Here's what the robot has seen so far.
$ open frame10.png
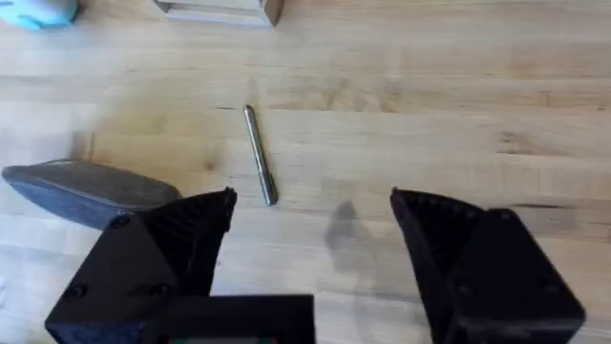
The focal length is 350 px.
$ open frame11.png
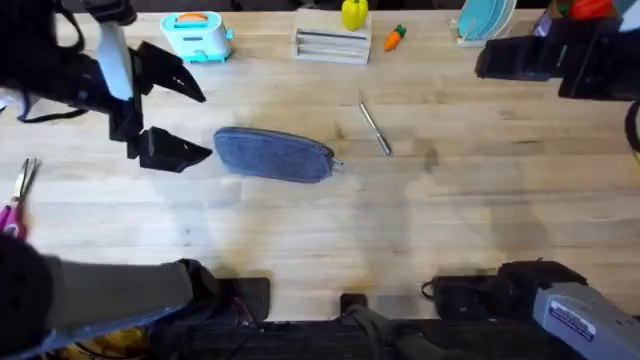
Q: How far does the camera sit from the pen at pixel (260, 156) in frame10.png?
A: 18.4 inches
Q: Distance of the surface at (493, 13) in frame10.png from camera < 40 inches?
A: yes
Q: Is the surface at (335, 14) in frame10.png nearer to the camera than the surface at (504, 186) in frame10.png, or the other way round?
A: the surface at (504, 186) in frame10.png
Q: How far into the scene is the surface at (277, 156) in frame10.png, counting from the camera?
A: 18.4 inches
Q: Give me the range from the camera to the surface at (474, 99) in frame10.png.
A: 16.7 inches
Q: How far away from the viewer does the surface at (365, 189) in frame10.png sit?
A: 17.1 inches
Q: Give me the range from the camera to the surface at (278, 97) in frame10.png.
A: 19.0 inches
